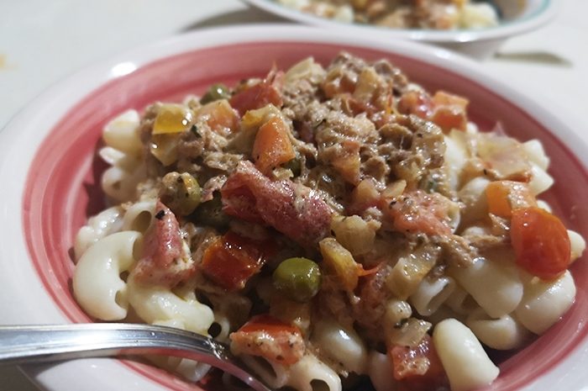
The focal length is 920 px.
Question: Find the real distance, not the image one, between the white pasta noodle at pixel (105, 276) and the diced carrot at pixel (540, 242). [cm] A rough figure will do.
Answer: 10 cm.

Question: Length of the straight line joining the green pea at pixel (297, 278) and the diced tomato at pixel (276, 204)? [cm] A rough figure will do.
Answer: 2 cm.

Question: the depth at the diced tomato at pixel (276, 204)? [cm] A rough figure will do.
Answer: 20 cm.

Question: Tell me how far into the scene the green pea at pixel (297, 278) sits, measured from the camera. [cm] A rough figure will do.
Answer: 20 cm.

Question: Depth to the white pasta noodle at pixel (105, 276), please. [cm] A rough figure will do.
Answer: 20 cm.

Question: Of the two, pixel (502, 89) and the diced carrot at pixel (540, 242), which is closest to the camera?
Answer: The diced carrot at pixel (540, 242).

